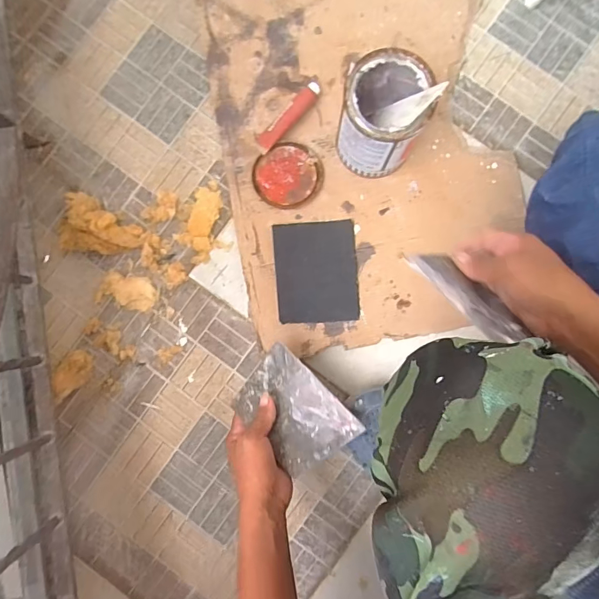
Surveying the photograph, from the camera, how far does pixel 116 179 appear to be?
62.5cm

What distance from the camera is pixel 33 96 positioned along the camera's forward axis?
642mm

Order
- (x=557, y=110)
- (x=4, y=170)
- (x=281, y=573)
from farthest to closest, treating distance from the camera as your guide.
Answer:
(x=557, y=110), (x=4, y=170), (x=281, y=573)

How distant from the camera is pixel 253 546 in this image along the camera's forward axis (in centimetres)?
41.4

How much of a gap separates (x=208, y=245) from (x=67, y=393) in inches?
11.06

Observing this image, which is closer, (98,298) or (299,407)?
(299,407)

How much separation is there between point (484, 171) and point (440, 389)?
494mm

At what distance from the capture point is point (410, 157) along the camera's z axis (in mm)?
599

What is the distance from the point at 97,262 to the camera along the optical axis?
617mm

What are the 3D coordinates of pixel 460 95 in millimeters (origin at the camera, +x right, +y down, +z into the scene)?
(231, -292, 615)

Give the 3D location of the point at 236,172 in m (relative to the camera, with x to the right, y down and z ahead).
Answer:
(-0.090, -0.180, 0.609)

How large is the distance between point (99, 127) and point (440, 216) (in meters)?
0.51

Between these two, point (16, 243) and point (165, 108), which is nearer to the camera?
point (16, 243)

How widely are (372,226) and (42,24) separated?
0.58 metres

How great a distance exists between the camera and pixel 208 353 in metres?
0.60

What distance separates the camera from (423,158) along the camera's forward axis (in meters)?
0.60

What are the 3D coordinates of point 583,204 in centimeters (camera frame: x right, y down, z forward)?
(32.8, -11.0, 49.5)

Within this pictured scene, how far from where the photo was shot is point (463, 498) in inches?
6.55

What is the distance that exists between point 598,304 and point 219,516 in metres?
0.53

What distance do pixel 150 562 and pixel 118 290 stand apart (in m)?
0.38

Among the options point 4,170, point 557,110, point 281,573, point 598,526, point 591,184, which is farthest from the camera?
point 557,110

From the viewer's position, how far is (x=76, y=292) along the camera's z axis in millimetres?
620

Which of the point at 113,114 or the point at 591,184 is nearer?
the point at 591,184
